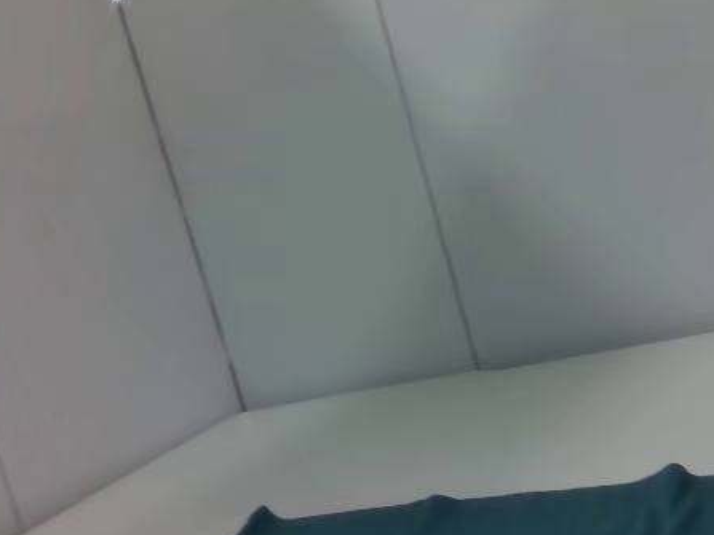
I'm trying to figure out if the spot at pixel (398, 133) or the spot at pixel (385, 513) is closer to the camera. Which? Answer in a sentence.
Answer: It looks like the spot at pixel (385, 513) is nearer.
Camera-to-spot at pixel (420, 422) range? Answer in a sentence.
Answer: I'd estimate 1.051 m.
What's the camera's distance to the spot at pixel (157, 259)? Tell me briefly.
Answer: Roughly 1.328 m from the viewpoint.
